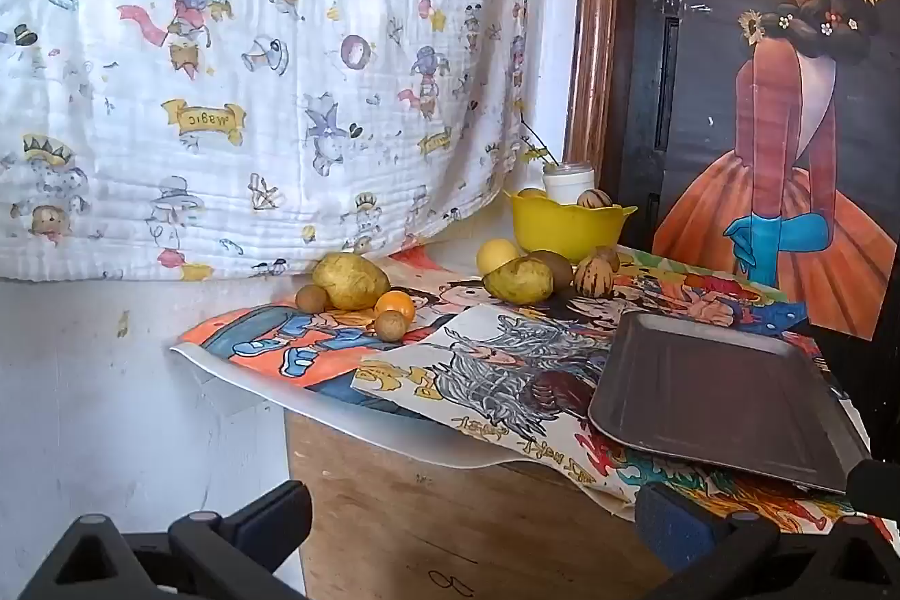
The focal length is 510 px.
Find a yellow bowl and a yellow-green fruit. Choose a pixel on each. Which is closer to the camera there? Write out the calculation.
Yellow bowl: pixel (570, 231), depth ≈ 72.8 cm
Yellow-green fruit: pixel (353, 284), depth ≈ 44.2 cm
Depths: 44.2 < 72.8
Closer to the camera: yellow-green fruit
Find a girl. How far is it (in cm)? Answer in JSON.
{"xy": [775, 222], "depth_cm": 94.8}
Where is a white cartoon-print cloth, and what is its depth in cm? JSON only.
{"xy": [170, 83], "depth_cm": 25.3}
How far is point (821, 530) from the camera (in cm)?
20.2
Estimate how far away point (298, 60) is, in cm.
34.2
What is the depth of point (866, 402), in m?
0.976
